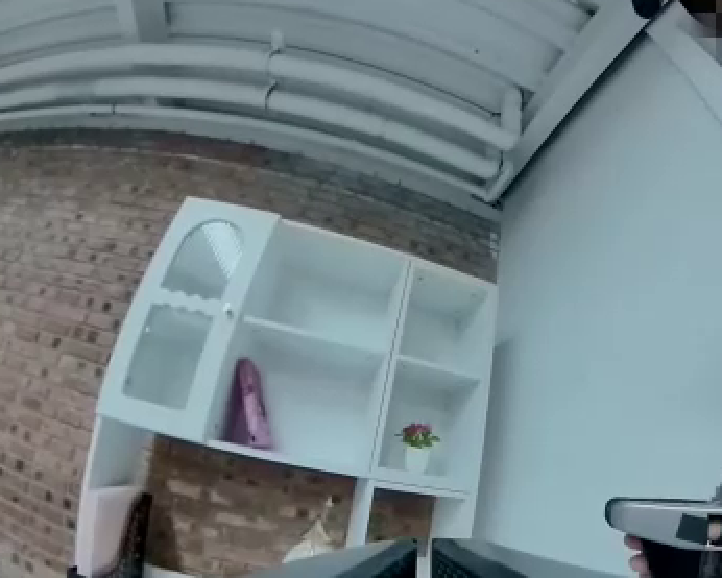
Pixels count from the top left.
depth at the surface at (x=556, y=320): 903 mm
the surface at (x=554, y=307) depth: 940 mm
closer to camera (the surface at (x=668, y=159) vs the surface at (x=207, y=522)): The surface at (x=668, y=159)
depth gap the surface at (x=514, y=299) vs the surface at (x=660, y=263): 607 mm
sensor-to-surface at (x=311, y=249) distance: 1049 mm
